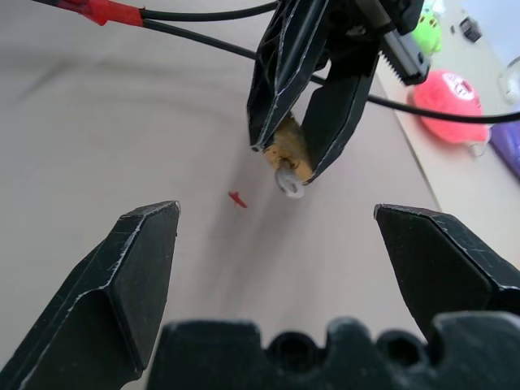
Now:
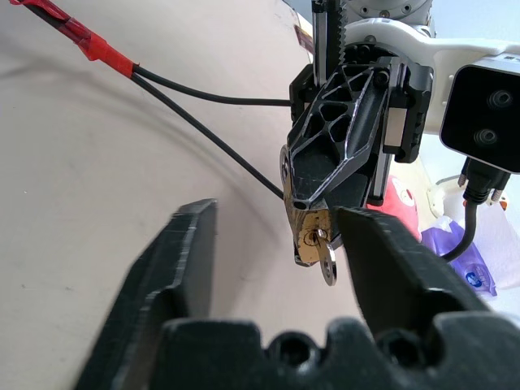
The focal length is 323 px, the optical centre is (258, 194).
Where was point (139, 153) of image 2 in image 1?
[152, 131]
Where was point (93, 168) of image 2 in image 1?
[112, 157]
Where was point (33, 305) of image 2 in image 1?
hidden
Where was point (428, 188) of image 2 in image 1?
[499, 73]
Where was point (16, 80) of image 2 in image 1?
[28, 98]
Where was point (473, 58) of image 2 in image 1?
out of view
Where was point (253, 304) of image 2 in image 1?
[293, 244]
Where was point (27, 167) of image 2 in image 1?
[57, 173]
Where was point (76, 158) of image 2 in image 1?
[96, 152]
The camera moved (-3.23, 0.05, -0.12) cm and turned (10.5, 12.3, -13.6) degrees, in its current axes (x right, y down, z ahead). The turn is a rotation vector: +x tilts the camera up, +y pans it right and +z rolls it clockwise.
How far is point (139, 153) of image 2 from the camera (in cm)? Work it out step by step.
In image 1: (152, 131)
Lens distortion: small
Without the rotation = (152, 131) rotated by (-10.5, -12.3, 13.6) degrees = (85, 154)
Parallax in x = 85 - 139 = -54 px
Pixels from centre = 85 - 258 = -173 px
Depth = (focal length * move right - pixels from centre * move ahead) / parallax = (323 * (-3.23) - (-173) * (-0.12)) / (-54) = (-1043.29 - 20.76) / (-54) = -1064.05 / (-54) = 19.7 cm
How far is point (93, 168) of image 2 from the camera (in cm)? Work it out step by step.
In image 1: (112, 157)
Lens distortion: small
Without the rotation = (112, 157) rotated by (-10.5, -12.3, 13.6) degrees = (29, 169)
Parallax in x = 29 - 93 = -64 px
Pixels from centre = 29 - 258 = -229 px
Depth = (focal length * move right - pixels from centre * move ahead) / parallax = (323 * (-3.23) - (-229) * (-0.12)) / (-64) = (-1043.29 - 27.48) / (-64) = -1070.77 / (-64) = 16.7 cm
